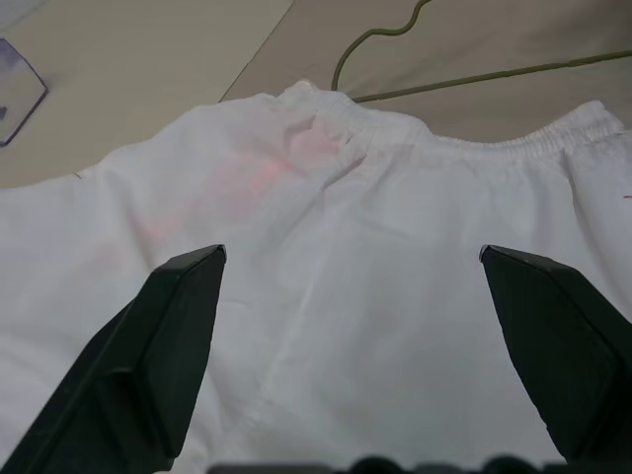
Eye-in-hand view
**Which is nearer to us in this shot, the surface at column 258, row 154 or the surface at column 355, row 258?**
surface at column 355, row 258

**Find which of the surface at column 24, row 286 and the surface at column 414, row 70 lies farther from the camera.**
surface at column 414, row 70

**What's the camera depth reading for the surface at column 412, row 178 in centimeters?**
23.4

**What's the depth to the surface at column 306, row 226 in centimeters?**
22.2

**Estimate the distance between the camera and the surface at column 391, row 366. Give it in centimeters.**
17.7

**Distance, the surface at column 258, row 154 to the surface at column 412, row 178 in centimeters?**
10.6

